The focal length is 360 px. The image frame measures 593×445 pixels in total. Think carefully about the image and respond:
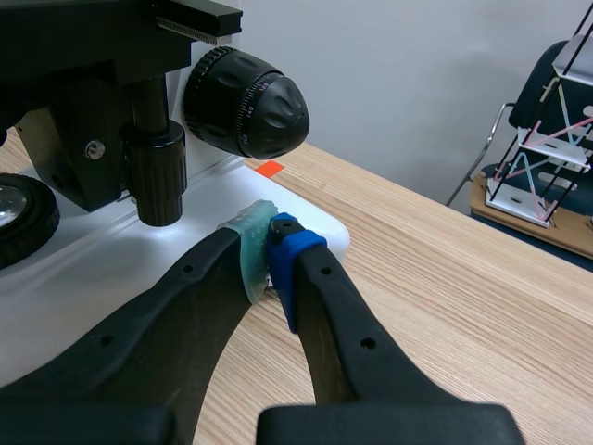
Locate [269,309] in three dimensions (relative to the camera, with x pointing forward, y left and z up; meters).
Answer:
(0.254, 0.023, -0.062)

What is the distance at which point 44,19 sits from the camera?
99 millimetres

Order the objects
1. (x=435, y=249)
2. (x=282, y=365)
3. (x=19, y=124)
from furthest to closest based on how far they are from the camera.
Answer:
(x=435, y=249) > (x=282, y=365) > (x=19, y=124)

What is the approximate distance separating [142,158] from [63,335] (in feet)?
0.305

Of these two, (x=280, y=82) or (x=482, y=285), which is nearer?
(x=280, y=82)

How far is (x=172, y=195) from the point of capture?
0.171m

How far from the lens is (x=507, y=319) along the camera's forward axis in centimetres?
28.3

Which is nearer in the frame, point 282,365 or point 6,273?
point 6,273

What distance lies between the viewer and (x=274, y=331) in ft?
0.789

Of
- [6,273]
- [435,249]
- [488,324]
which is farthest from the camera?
[435,249]

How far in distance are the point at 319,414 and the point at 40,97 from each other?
166 millimetres

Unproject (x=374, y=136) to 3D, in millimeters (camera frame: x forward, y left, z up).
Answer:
(1183, -236, 274)

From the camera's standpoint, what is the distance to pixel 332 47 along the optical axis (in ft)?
3.460

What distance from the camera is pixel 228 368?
0.708 feet

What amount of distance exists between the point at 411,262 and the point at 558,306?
0.416 feet

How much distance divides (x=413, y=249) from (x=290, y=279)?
0.822 ft

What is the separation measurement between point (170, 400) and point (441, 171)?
3.965ft

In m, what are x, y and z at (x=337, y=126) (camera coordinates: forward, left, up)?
(1.203, -0.117, 0.312)

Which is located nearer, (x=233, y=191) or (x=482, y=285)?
(x=233, y=191)

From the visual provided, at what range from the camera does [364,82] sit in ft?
3.568

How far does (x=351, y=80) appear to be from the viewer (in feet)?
3.599

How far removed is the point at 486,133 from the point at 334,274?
3.712 feet

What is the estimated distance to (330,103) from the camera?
1.160 metres
